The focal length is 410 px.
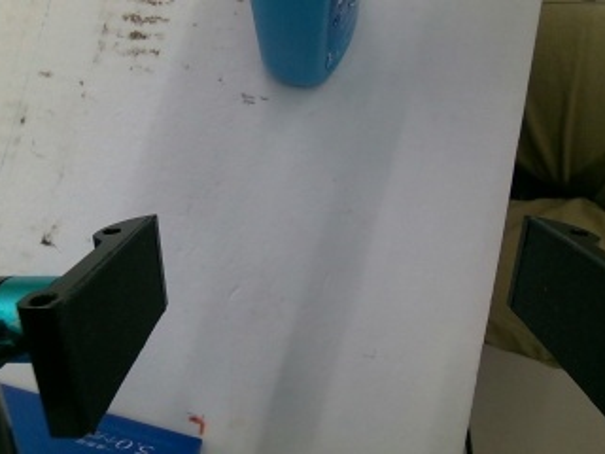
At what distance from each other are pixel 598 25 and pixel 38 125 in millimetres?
462

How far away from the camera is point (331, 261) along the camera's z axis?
231mm

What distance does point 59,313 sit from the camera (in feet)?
0.214

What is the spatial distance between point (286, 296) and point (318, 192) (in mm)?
62

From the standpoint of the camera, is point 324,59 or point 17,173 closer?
point 324,59

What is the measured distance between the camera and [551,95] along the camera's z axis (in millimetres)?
387

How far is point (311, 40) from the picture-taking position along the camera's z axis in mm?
193

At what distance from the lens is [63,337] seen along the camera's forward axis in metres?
0.066

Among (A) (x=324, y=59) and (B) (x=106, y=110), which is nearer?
(A) (x=324, y=59)

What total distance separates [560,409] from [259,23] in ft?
2.594

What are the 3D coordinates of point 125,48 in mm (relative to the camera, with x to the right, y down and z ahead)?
(-107, -109, 248)

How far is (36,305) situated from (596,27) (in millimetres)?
476

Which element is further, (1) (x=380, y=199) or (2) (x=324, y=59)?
(1) (x=380, y=199)

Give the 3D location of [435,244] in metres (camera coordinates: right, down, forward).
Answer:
(0.075, 0.010, 0.231)

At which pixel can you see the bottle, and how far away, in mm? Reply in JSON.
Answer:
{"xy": [307, 36], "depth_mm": 189}

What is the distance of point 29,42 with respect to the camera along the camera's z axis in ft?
0.818

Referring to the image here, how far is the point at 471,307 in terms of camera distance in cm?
22.7

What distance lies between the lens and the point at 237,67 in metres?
0.245
